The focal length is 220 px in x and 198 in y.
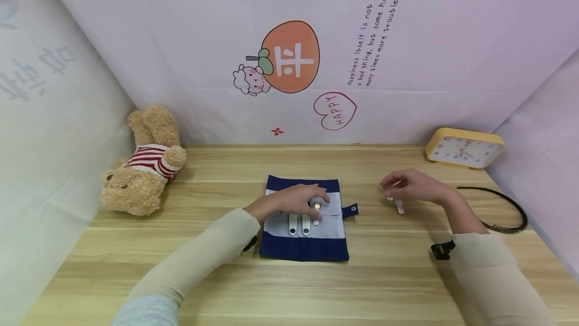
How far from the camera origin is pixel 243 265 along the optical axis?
433 millimetres

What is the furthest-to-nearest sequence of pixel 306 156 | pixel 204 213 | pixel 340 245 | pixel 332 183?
1. pixel 306 156
2. pixel 332 183
3. pixel 204 213
4. pixel 340 245

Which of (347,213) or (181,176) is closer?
(347,213)

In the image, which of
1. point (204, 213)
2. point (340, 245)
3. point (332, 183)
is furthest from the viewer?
point (332, 183)

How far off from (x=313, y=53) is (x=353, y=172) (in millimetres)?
336

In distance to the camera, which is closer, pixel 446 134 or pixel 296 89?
pixel 296 89

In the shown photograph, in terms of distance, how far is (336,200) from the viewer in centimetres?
52.9

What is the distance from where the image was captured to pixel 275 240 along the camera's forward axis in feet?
1.49

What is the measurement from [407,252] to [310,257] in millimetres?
200

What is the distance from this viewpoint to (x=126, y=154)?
58.5 centimetres

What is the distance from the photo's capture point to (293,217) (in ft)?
1.61

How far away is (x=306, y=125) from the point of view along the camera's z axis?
61.5cm

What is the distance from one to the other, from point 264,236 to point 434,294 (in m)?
0.33

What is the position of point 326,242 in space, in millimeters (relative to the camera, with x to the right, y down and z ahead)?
(89, 186, 452)

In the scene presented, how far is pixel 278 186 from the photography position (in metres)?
0.56

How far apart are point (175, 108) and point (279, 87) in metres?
0.29

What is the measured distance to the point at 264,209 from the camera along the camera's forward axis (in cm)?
39.4

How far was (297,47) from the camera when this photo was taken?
1.431 ft

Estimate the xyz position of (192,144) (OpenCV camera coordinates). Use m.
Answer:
(-0.289, -0.063, 0.680)

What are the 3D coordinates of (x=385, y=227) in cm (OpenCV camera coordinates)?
(22.6, 16.2, 48.0)

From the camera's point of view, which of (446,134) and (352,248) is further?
(446,134)

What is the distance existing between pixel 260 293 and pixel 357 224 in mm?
254

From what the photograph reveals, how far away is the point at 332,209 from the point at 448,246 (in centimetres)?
22.3
